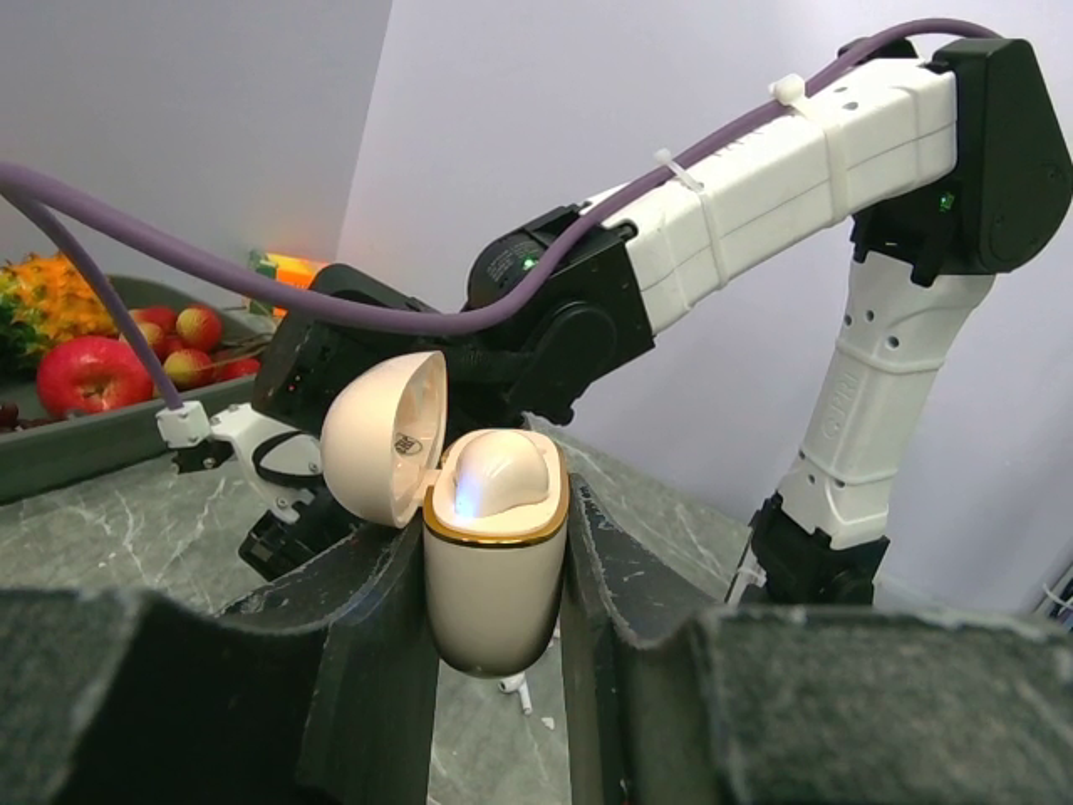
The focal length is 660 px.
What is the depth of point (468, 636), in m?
0.100
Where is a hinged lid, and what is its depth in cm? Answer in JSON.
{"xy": [386, 423], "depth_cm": 9.8}
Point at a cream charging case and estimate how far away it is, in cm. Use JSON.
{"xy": [493, 507], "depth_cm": 9.7}
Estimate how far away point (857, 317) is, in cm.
40.1
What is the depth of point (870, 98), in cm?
29.9
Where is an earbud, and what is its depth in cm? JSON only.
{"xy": [500, 470], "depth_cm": 10.0}
